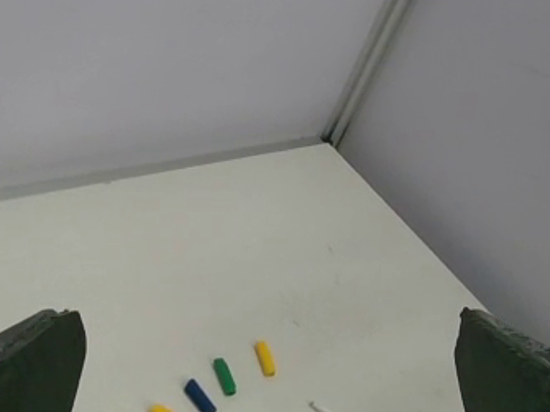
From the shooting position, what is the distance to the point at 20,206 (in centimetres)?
76.1

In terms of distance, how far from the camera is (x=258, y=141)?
3.369 ft

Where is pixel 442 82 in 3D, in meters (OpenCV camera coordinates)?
(0.242, -0.177, 0.947)

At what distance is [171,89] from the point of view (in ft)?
2.758

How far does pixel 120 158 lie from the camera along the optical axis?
86.9cm

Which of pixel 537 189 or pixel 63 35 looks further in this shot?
pixel 537 189

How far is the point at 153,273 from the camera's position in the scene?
2.465ft

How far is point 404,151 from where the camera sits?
1022 millimetres

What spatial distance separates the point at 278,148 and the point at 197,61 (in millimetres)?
247

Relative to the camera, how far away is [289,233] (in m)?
0.883

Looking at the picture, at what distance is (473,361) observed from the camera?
0.133 m

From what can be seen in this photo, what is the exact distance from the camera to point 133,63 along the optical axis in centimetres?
77.6

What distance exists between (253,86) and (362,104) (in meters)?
0.226

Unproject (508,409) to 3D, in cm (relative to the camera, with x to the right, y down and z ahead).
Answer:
(4.2, 3.6, 11.3)

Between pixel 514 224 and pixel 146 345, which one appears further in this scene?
pixel 514 224

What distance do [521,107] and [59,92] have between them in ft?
1.911

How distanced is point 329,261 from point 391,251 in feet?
0.373

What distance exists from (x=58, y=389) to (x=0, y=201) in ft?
2.256

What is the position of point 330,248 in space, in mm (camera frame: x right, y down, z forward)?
(76, 59, 888)

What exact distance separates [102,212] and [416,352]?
427mm

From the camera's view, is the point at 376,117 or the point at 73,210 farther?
the point at 376,117

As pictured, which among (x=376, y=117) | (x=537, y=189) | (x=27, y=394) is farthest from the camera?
(x=376, y=117)

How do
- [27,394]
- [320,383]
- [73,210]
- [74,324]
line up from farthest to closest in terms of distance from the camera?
1. [73,210]
2. [320,383]
3. [74,324]
4. [27,394]
